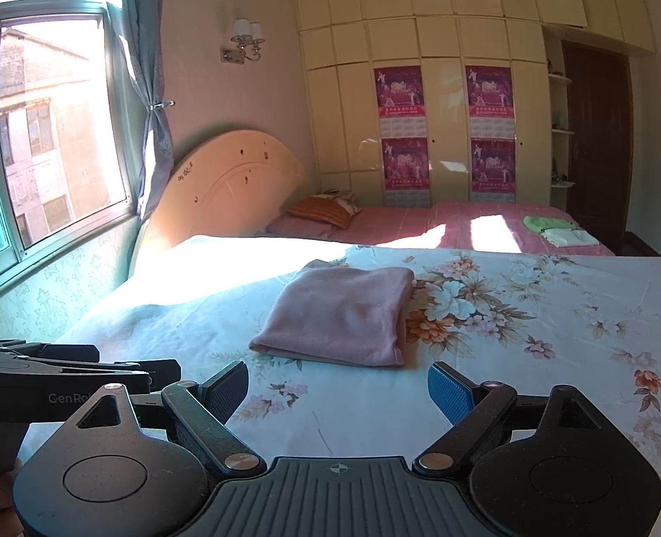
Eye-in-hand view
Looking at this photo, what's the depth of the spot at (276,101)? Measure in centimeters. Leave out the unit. 218.1
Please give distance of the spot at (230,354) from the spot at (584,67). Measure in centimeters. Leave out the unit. 376.7
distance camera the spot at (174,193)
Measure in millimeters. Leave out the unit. 1286
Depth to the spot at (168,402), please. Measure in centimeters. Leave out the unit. 7.9
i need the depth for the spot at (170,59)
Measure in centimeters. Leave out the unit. 121.1
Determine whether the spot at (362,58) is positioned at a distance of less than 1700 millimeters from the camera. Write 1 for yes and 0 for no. 0
